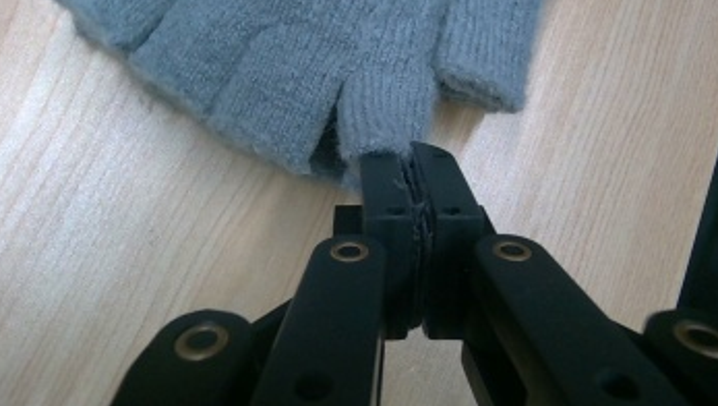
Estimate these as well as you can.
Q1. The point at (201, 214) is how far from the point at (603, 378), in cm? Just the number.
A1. 10.3

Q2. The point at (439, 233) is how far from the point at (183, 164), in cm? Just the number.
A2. 7.9

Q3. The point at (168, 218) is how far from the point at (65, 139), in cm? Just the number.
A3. 3.4

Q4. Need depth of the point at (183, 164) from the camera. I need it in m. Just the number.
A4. 0.125

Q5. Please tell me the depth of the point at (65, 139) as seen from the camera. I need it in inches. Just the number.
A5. 4.8

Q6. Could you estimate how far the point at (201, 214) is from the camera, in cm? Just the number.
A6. 12.4

